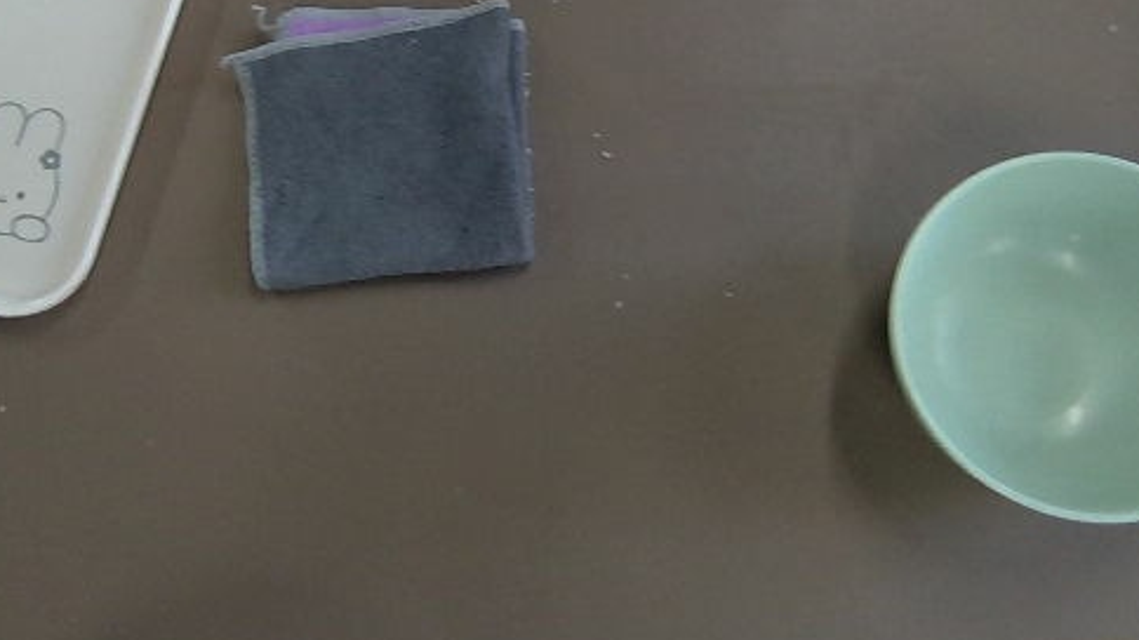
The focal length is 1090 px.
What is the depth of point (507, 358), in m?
0.463
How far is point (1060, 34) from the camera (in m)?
0.479
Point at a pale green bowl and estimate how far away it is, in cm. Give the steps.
Pixel: (1069, 309)
Edges: (1069, 154), (1069, 516)
Apparent size = 516 - 154 = 362 px
Actual size ~ 13.1 cm
Depth = focal length * actual size / apparent size = 1090 * 13.1 / 362 = 39.4 cm
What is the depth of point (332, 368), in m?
0.469
